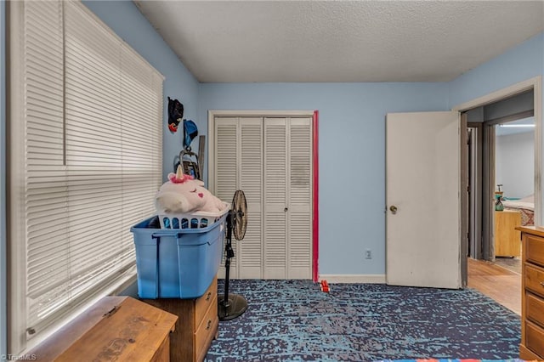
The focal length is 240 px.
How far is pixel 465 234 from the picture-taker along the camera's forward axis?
2980mm

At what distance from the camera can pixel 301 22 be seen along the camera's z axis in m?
1.87

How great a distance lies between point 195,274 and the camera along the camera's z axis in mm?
1443

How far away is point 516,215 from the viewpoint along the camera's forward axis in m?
3.97

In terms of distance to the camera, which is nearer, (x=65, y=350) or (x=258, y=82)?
(x=65, y=350)

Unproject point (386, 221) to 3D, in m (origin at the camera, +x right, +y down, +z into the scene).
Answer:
(1.45, 0.51, 3.09)

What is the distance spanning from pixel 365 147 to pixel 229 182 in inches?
71.3

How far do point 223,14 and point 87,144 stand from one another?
1294 mm

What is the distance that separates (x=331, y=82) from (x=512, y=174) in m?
6.39

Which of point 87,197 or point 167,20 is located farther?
point 167,20

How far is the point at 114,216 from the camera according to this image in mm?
1425

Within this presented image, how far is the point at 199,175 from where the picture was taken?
105 inches

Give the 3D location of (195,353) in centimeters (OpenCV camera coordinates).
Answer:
(-48, 109, 155)

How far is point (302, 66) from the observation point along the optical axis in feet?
8.68

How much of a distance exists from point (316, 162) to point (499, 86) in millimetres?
1939

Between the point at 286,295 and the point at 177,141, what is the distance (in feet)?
6.59

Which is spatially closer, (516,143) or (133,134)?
(133,134)

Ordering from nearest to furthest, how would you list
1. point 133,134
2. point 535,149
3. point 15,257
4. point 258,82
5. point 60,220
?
point 15,257
point 60,220
point 133,134
point 535,149
point 258,82

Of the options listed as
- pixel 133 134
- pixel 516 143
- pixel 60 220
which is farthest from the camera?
pixel 516 143

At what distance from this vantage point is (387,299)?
2.66 m

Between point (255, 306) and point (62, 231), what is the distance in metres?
1.93

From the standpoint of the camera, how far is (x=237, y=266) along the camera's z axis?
10.4ft

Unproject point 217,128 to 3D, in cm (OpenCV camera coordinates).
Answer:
(-71, -68, 317)
